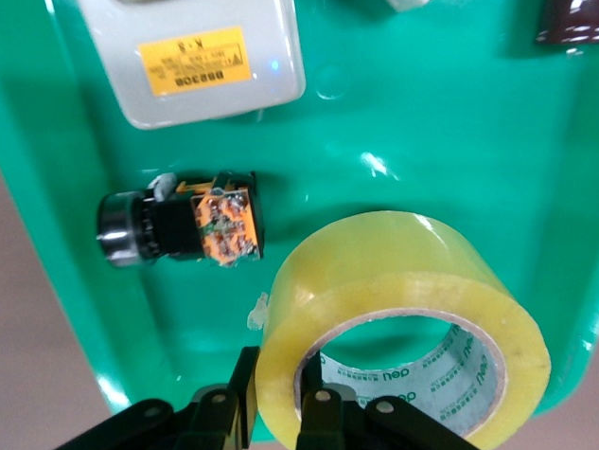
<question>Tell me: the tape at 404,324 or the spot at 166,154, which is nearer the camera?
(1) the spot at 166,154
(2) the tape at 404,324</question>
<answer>(1)</answer>
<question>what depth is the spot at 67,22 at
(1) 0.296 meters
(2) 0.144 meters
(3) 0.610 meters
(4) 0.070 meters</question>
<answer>(2)</answer>
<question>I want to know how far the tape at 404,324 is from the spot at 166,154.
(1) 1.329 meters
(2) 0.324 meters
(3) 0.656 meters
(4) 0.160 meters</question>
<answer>(4)</answer>
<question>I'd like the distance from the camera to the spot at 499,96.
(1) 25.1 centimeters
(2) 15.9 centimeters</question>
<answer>(2)</answer>
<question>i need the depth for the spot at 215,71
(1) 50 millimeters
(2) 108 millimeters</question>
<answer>(2)</answer>
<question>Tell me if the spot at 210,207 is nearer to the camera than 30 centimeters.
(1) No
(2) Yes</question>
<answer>(2)</answer>
